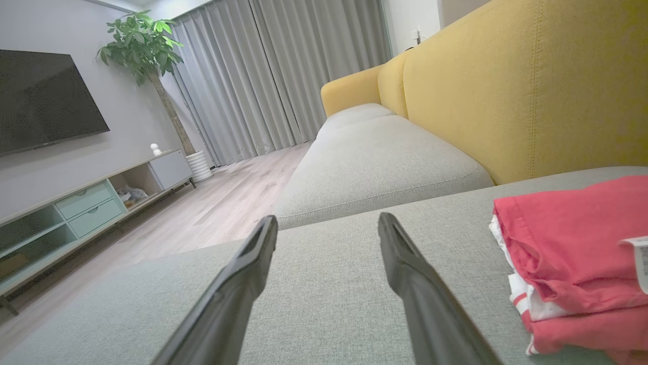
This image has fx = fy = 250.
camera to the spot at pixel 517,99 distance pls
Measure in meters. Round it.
About 0.45 m
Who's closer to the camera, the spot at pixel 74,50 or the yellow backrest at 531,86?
The yellow backrest at 531,86
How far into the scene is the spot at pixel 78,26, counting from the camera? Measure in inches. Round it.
About 88 in
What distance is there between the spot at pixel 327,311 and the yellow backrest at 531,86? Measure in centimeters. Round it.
About 51 cm
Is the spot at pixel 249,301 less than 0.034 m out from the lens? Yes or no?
No
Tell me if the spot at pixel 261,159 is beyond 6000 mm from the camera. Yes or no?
No
